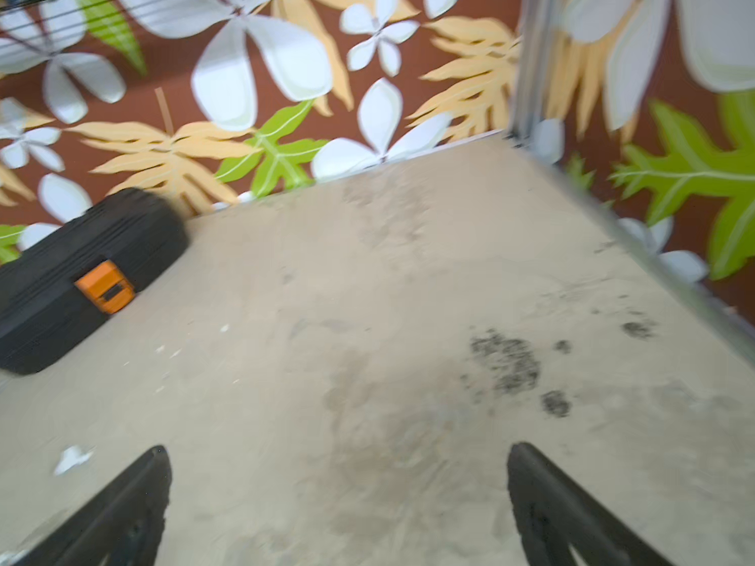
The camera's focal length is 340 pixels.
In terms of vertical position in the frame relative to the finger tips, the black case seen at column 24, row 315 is further up.
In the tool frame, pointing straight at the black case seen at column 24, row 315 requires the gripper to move down.
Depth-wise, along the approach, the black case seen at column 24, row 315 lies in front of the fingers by 22.6 cm.
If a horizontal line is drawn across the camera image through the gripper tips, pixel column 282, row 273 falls above it.
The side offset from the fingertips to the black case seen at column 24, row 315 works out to 32.3 cm left.
